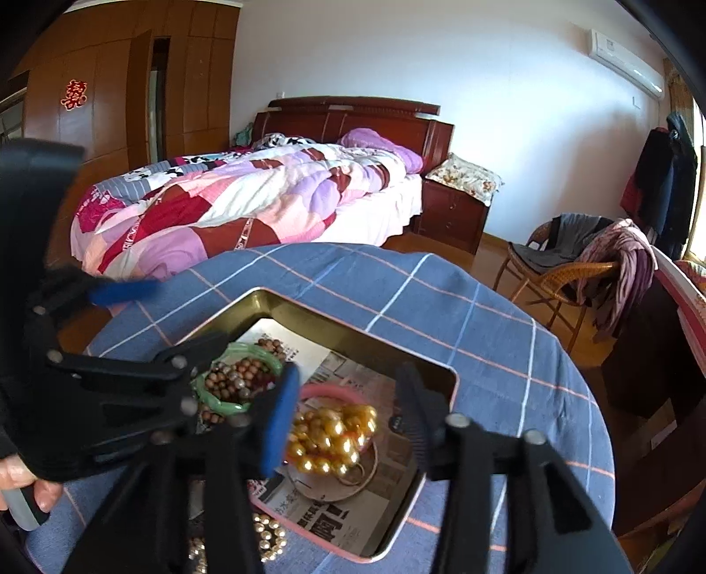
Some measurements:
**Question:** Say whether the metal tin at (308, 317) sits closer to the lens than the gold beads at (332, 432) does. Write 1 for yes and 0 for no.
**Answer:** 0

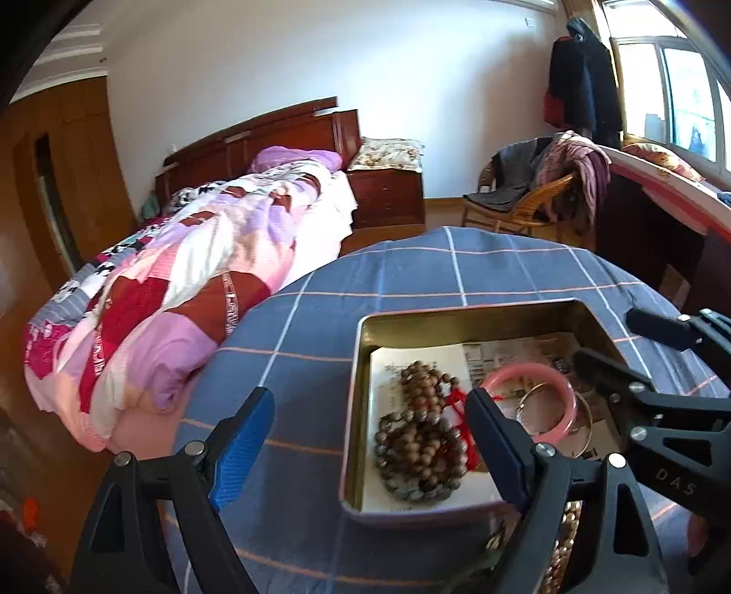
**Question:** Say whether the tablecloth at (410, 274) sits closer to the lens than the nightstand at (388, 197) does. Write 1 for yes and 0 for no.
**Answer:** 1

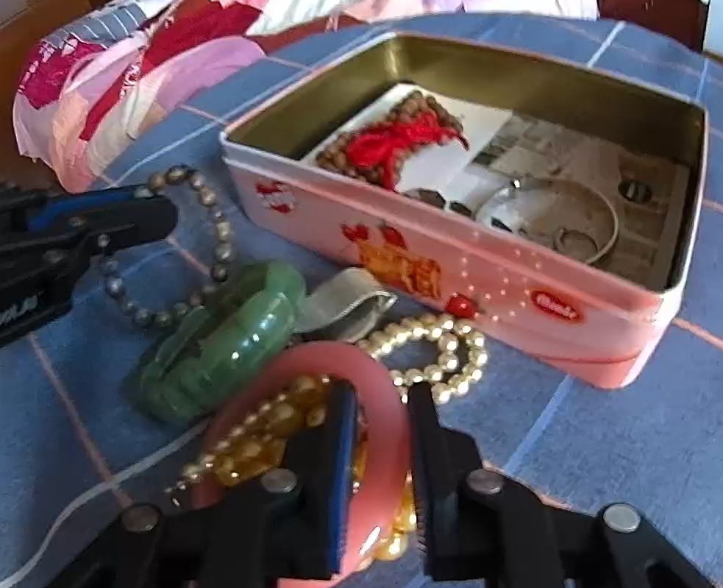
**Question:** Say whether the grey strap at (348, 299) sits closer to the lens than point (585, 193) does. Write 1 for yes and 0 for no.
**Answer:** 1

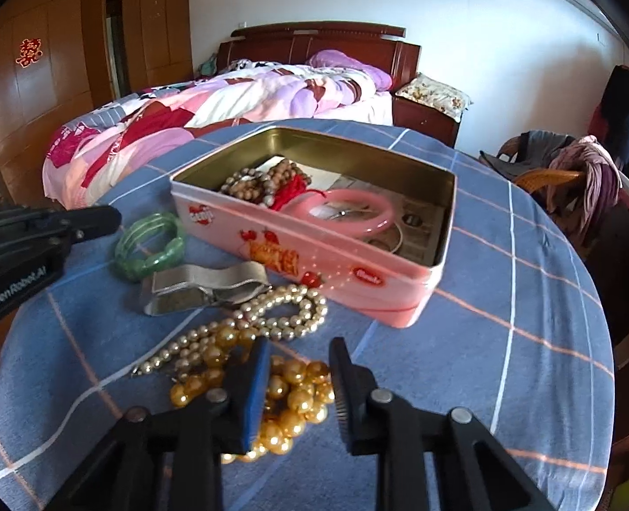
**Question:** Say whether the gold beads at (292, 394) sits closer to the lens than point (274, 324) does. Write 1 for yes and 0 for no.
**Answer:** 1

